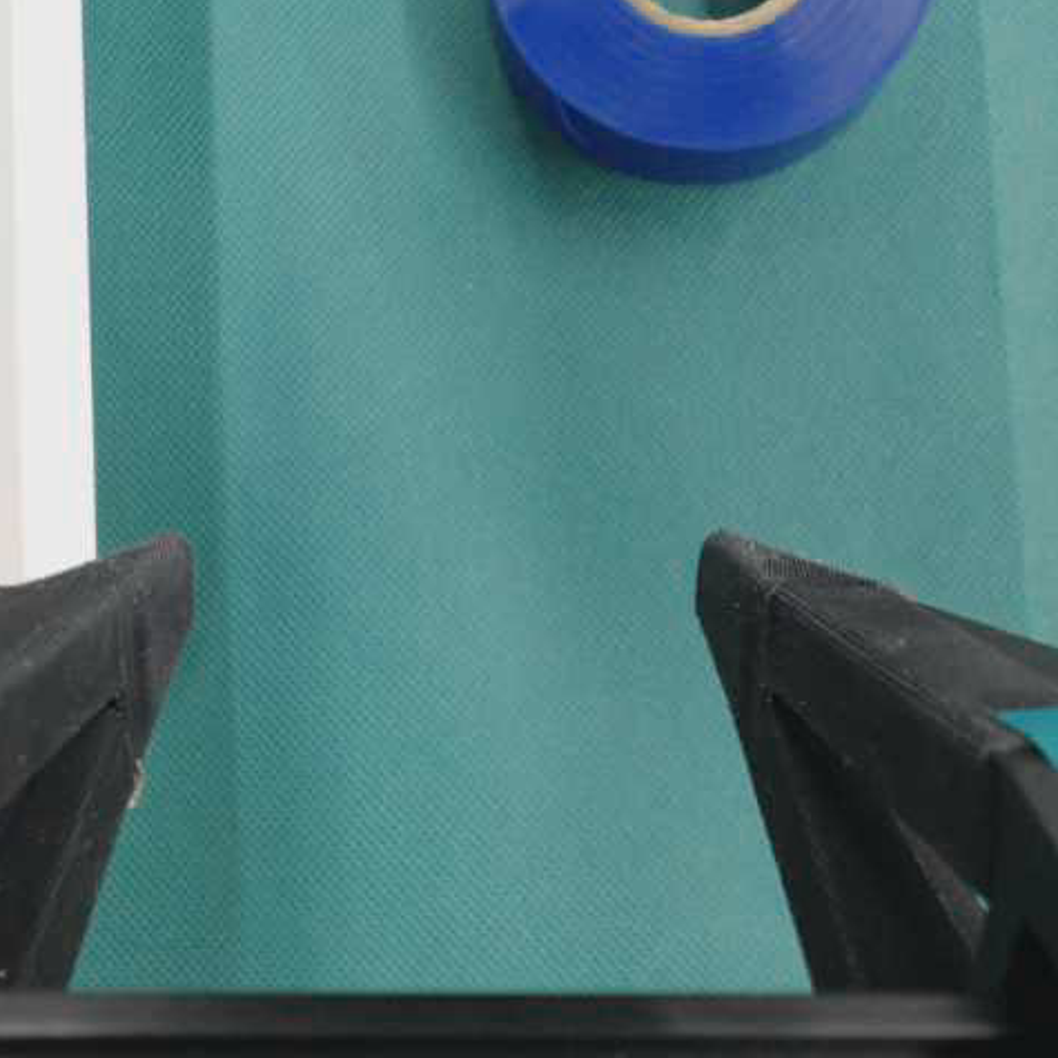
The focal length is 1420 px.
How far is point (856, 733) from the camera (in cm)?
11.2
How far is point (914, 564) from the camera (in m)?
0.231
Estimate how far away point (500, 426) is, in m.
0.237
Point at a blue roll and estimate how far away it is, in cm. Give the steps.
Location: (658, 94)
Opposite edges: (515, 85), (878, 85)
Apparent size = 878 − 515 = 363 px
Real size ≈ 5.8 cm
Depth = focal length × real size / apparent size = 1420 × 5.8 / 363 = 22.7 cm
